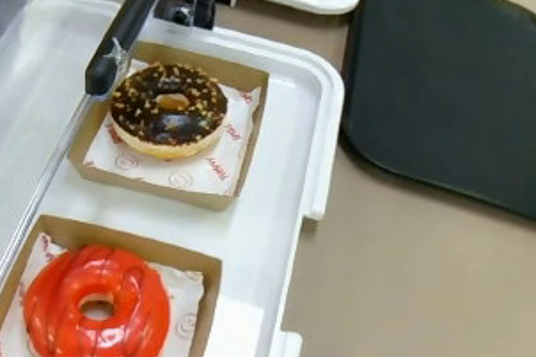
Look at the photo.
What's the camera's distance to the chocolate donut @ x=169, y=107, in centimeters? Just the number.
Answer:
50.4
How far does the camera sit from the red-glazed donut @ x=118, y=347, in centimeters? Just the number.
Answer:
38.0
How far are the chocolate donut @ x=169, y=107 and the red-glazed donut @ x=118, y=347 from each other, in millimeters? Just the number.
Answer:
212
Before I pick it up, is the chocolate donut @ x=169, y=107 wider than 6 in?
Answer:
no
